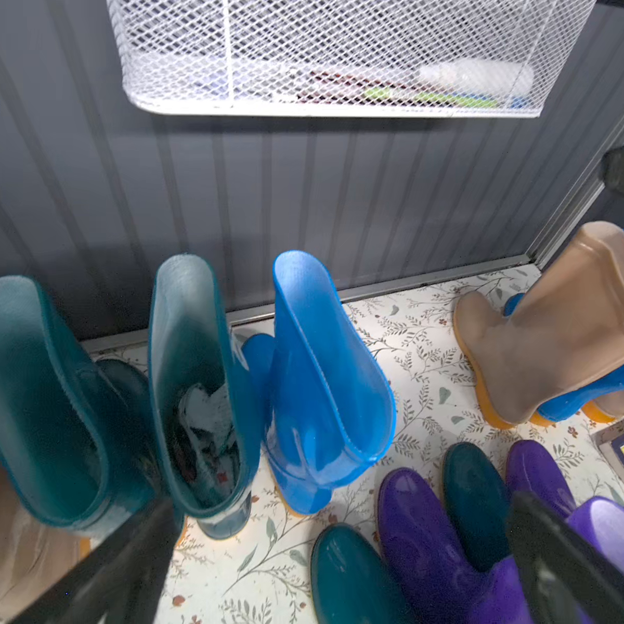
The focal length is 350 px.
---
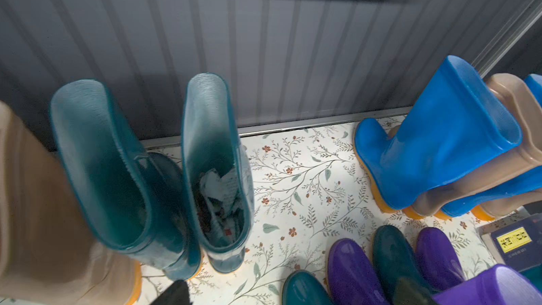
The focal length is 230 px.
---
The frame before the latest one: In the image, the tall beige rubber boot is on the right.
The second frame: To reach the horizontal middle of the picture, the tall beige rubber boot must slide right.
